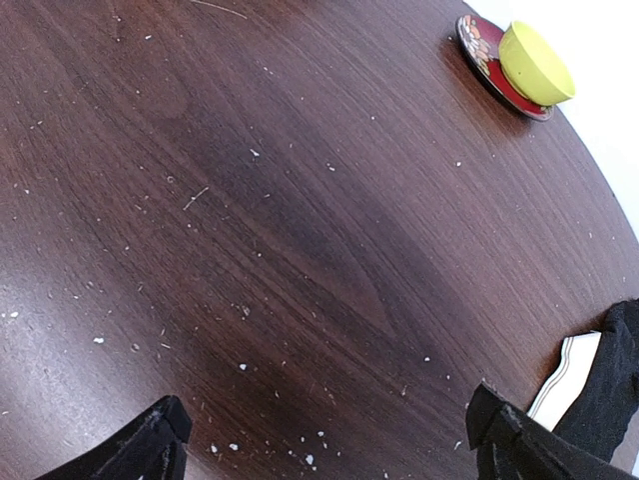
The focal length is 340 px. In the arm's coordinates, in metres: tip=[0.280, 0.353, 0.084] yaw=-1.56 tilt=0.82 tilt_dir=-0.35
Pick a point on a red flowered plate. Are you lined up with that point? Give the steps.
Red flowered plate: at (480, 35)
Spot straight below the gripper: (279, 394)
Error right in the image ≈ 0.226 m
Error up in the image ≈ 0.362 m
Image right, in the arm's axes = (cos(yaw), sin(yaw)) = (cos(-1.56), sin(-1.56)) = (0.011, -1.000)
Image up, in the arm's axes = (-sin(yaw), cos(yaw)) = (1.000, 0.011)
Move = error right × image right + error up × image up = 0.226 × (0.011, -1.000) + 0.362 × (1.000, 0.011) = (0.364, -0.222) m
Goal = tip + move = (0.280, 0.353) + (0.364, -0.222) = (0.644, 0.131) m
Length of the move = √(0.364² + (-0.222)²) = 0.426 m
Lined up (within 0.02 m)? 0.426 ≥ 0.02, so no
